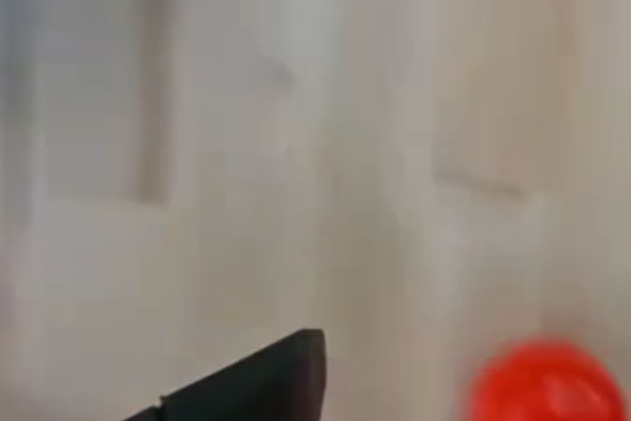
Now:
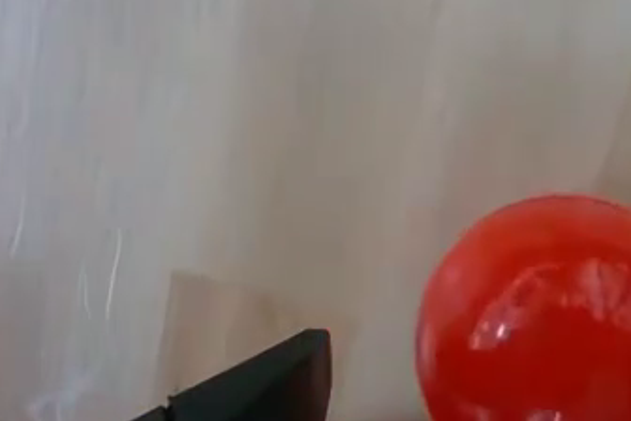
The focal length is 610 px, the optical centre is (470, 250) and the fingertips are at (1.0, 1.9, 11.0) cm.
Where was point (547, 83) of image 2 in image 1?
[497, 279]
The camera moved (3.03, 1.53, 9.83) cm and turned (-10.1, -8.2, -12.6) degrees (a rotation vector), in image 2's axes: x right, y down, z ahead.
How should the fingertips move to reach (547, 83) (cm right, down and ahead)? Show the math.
Match in image 1: (497, 279)
Lens distortion: small
Corrected for the turn = (497, 279) rotated by (10.1, 8.2, 12.6) degrees = (590, 186)
Parallax in y = 186 − 83 = 103 px
Pixels from centre = 186 − 250 = -64 px
Depth = (focal length × move down − pixels from centre × move ahead) ÷ parallax = (610 × 1.53 − (-64) × 9.83) ÷ 103 = (933.3 − (-629.12)) ÷ 103 = 1562.42 ÷ 103 = 15.2 cm
Right of the camera = (x − centre x) × depth ÷ focal length = (547 − 470) × 15.2 ÷ 610 = 1.9 cm
Down from the camera = (y − centre y) × depth ÷ focal length = (83 − 250) × 15.2 ÷ 610 = -4.2 cm
Offset = (right, down, depth) − fingertips = (1.9, -4.2, 15.2) − (1.0, 1.9, 11.0) = (0.9, -6.1, 4.2) cm
Would closing now pinch that exact spot? no
